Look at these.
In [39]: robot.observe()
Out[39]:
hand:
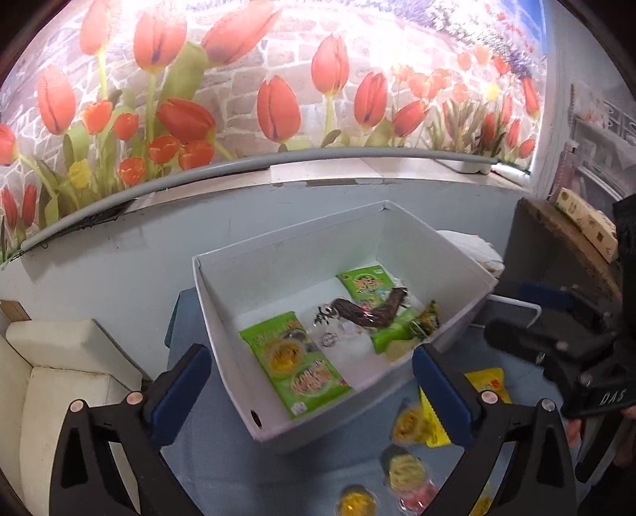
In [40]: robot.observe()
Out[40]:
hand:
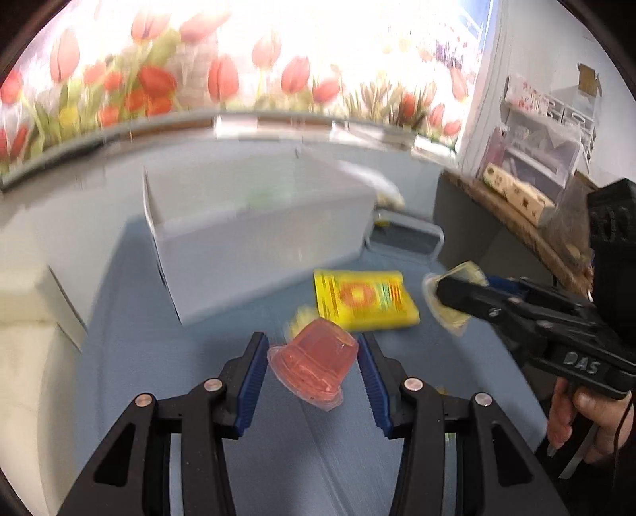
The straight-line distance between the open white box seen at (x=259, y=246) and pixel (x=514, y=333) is 23 cm.
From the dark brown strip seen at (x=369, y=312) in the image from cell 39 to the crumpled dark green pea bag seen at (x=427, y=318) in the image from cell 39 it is 8 cm.
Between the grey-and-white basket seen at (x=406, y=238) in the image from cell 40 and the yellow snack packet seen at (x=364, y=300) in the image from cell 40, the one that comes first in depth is the yellow snack packet.
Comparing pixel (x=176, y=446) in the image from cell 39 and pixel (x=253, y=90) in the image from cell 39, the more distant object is pixel (x=253, y=90) in the image from cell 39.
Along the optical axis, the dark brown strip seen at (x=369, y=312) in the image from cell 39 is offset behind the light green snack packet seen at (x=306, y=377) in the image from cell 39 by 5 cm.
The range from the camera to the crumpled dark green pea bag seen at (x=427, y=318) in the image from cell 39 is 29 cm.
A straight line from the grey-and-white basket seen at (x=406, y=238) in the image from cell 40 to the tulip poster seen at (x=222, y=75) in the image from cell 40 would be 45 cm long.
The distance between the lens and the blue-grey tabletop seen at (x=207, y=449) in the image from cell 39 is 20 cm.
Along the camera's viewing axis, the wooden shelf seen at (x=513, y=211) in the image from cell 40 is 51 cm out.
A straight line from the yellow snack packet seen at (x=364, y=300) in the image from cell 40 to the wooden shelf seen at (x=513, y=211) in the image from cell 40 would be 59 cm long.
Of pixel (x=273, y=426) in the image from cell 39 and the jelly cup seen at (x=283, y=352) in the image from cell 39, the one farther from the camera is the jelly cup seen at (x=283, y=352) in the image from cell 39.
